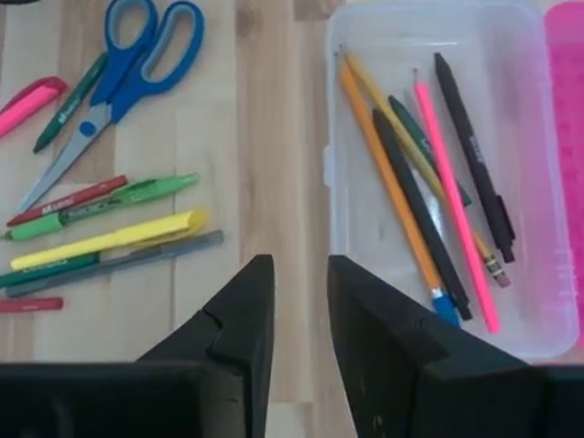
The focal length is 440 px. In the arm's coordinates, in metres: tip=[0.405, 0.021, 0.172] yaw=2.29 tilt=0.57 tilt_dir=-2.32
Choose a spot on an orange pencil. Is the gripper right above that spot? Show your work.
Orange pencil: pixel (415, 241)
Where the gripper would land: (292, 282)
Gap right in the picture ≈ 0.078 m
Gap up in the picture ≈ 0.026 m
Picture right, in the arm's axes = (cos(yaw), sin(yaw)) = (cos(2.29), sin(2.29)) = (-0.659, 0.752)
Picture up, in the arm's axes = (-sin(yaw), cos(yaw)) = (-0.752, -0.659)
Move = gap right · picture right + gap up · picture up = 0.078 · (-0.659, 0.752) + 0.026 · (-0.752, -0.659) = (-0.071, 0.042) m
Target = tip + move = (0.405, 0.021) + (-0.071, 0.042) = (0.334, 0.063) m
Length of the move = √((-0.071)² + 0.042²) = 0.082 m
Lined up (within 0.02 m)? 0.082 ≥ 0.02, so no
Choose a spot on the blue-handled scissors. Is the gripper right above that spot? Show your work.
Blue-handled scissors: pixel (125, 85)
Where the gripper would land: (292, 282)
Gap right in the picture ≈ -0.118 m
Gap up in the picture ≈ 0.137 m
Picture right, in the arm's axes = (cos(yaw), sin(yaw)) = (cos(2.29), sin(2.29)) = (-0.659, 0.752)
Picture up, in the arm's axes = (-sin(yaw), cos(yaw)) = (-0.752, -0.659)
Move = gap right · picture right + gap up · picture up = -0.118 · (-0.659, 0.752) + 0.137 · (-0.752, -0.659) = (-0.025, -0.179) m
Target = tip + move = (0.405, 0.021) + (-0.025, -0.179) = (0.380, -0.158) m
Length of the move = √((-0.025)² + (-0.179)²) = 0.181 m
Lined up (within 0.02 m)? 0.181 ≥ 0.02, so no
